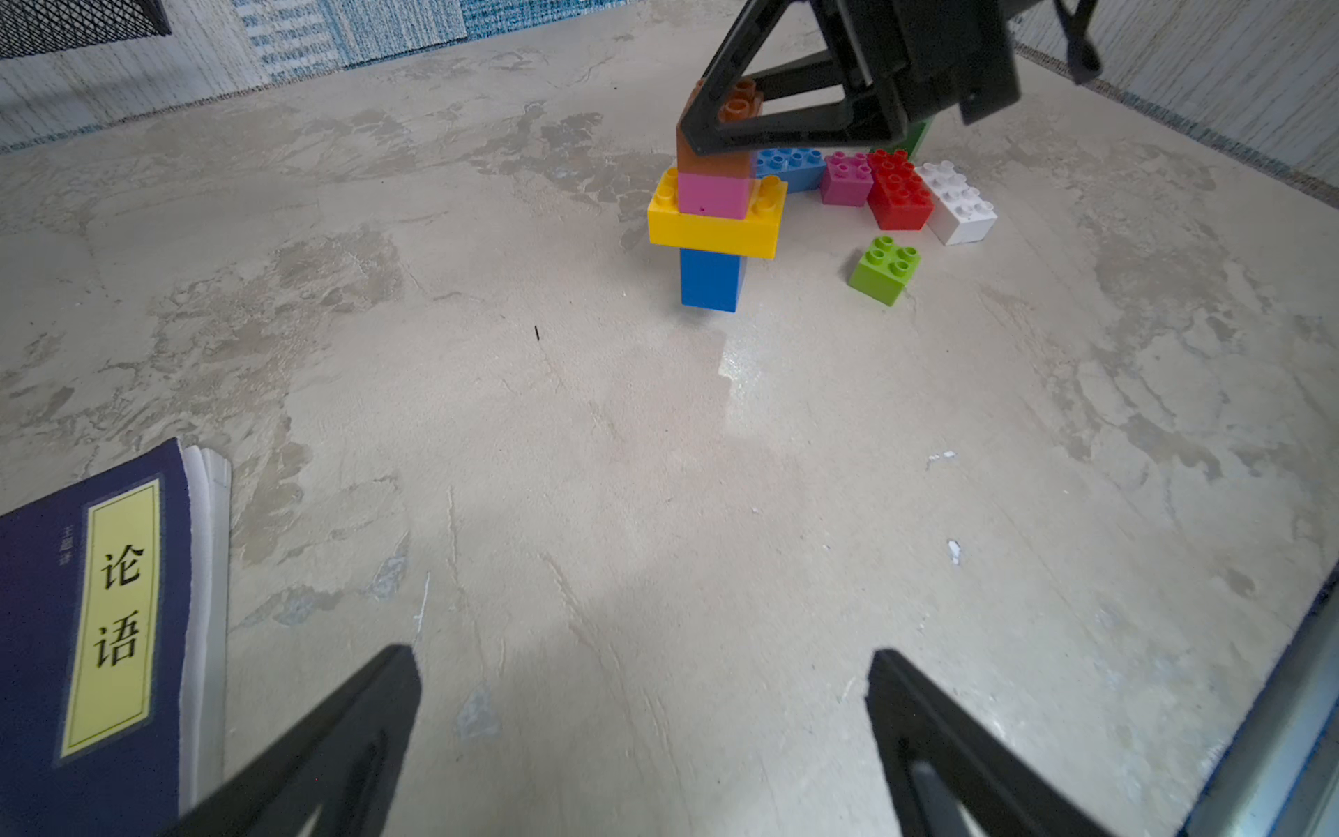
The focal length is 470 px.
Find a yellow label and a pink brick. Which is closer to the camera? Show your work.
Yellow label: at (118, 617), depth ~ 18.0 cm
Pink brick: at (713, 196), depth ~ 21.9 cm
Compare the depths: 18.0 < 21.9
Answer: yellow label
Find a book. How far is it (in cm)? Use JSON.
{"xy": [114, 553], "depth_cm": 19.1}
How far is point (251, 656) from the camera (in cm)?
18.8
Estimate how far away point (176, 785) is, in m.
0.155
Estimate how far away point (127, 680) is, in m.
0.169
